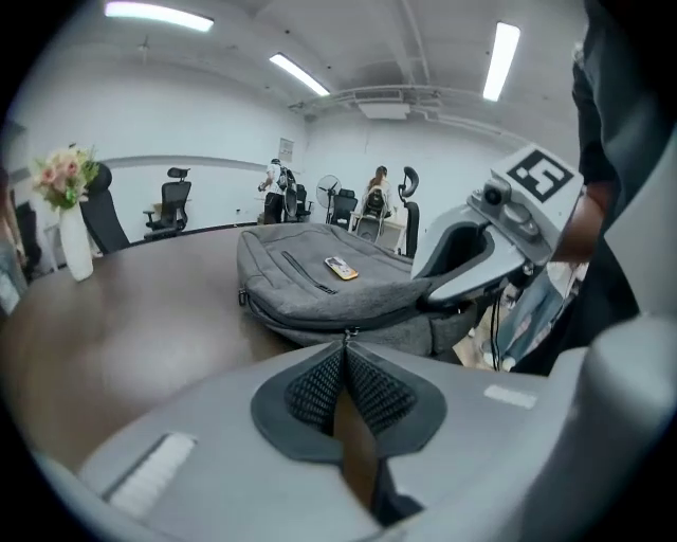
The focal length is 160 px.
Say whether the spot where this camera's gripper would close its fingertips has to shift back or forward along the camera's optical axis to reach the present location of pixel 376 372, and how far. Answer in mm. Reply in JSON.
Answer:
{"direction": "back", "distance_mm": 36}

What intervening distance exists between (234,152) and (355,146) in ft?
8.78

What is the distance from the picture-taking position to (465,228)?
13.3 centimetres

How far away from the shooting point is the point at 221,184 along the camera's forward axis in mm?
2565

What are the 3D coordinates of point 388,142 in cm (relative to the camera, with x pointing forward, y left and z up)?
(287.0, -106.5, 271.4)

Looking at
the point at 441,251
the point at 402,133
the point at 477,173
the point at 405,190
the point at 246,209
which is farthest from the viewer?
the point at 246,209

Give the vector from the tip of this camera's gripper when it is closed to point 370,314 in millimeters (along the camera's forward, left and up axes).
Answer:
(15, -17, 14)

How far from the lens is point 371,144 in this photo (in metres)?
3.06

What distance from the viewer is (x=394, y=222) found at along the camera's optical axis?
100.29 inches

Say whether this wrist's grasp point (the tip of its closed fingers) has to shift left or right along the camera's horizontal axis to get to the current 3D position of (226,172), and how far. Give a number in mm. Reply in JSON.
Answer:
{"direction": "left", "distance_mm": 2280}

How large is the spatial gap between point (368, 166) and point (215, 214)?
3468 mm

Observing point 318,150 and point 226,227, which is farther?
point 318,150

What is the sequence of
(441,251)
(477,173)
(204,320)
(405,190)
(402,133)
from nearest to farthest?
(441,251)
(204,320)
(405,190)
(477,173)
(402,133)

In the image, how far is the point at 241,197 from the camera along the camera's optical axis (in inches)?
120.52

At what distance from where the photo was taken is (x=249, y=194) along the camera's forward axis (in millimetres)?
3177

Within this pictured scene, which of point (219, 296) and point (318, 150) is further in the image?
point (318, 150)

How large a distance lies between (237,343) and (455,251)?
282mm

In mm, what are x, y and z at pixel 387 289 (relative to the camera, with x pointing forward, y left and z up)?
(125, -39, -18)

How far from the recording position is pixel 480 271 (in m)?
0.10

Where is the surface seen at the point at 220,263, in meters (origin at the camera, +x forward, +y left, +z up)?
(0.333, 0.287, 0.010)

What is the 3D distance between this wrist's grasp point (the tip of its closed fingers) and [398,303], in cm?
4.9

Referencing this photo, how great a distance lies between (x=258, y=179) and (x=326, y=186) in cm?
162.2

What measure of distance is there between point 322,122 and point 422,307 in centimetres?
513.0

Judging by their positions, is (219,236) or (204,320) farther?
(219,236)

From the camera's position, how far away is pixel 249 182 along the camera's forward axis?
305.5 cm

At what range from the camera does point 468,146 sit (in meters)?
2.12

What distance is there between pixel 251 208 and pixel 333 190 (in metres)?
2.01
